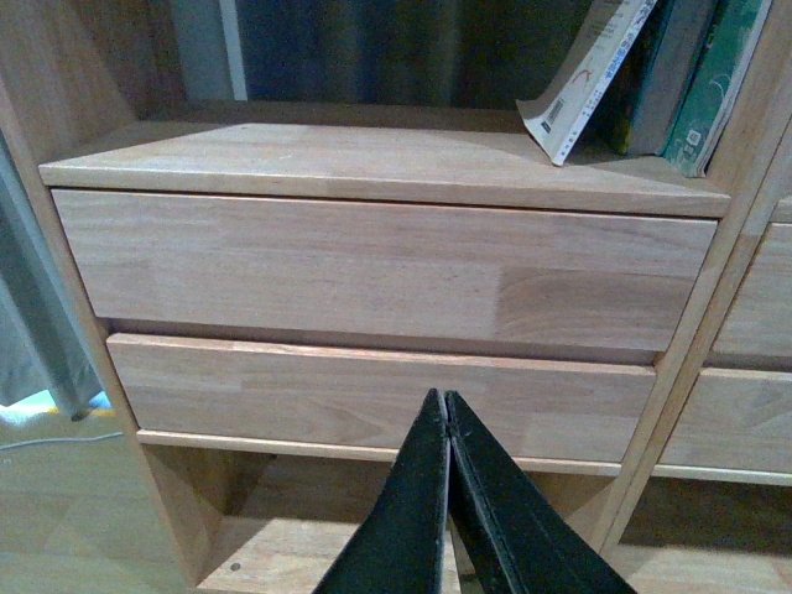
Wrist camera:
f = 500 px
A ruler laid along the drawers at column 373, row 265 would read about 55cm.
